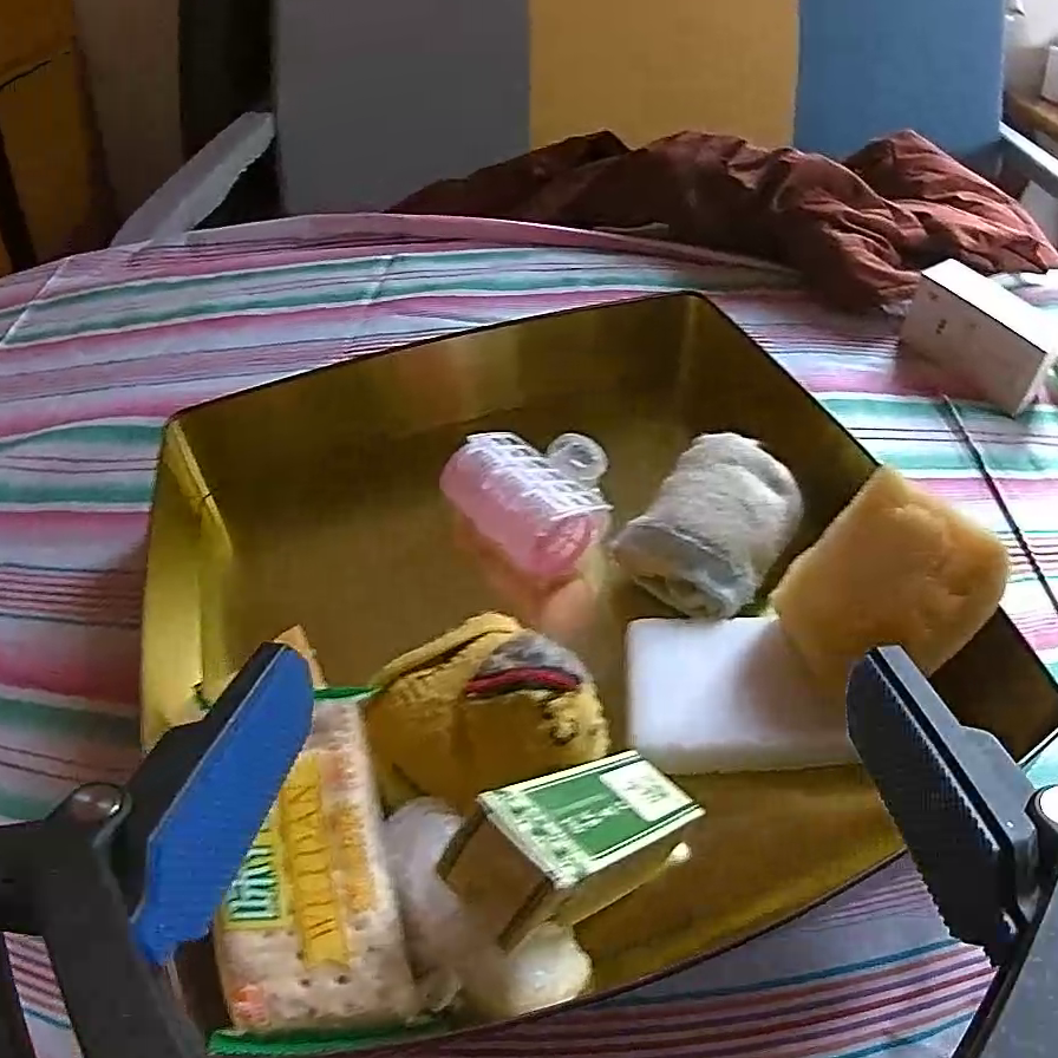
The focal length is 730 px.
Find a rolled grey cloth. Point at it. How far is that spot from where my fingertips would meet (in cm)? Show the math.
Where the fingertips would meet: pixel (575, 635), depth ≈ 13.1 cm
Rolled grey cloth: pixel (714, 524), depth ≈ 26.3 cm
Ahead = object depth − fingertip depth = 26.3 − 13.1 = 13.2 cm
Right of the fingertips ≈ 5.1 cm
Down from the fingertips ≈ -0.6 cm
Straight-line distance = √(ahead² + right² + down²) = √(13.2² + 5.1² + (-0.6)²) = 14.2 cm
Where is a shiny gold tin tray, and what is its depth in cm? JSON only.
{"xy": [452, 377], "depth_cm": 35.3}
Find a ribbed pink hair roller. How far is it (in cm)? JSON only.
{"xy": [526, 507], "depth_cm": 28.1}
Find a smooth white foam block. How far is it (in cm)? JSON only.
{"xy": [724, 696], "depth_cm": 22.4}
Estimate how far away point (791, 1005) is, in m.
0.16
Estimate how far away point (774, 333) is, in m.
0.44
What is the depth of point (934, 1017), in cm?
15.4
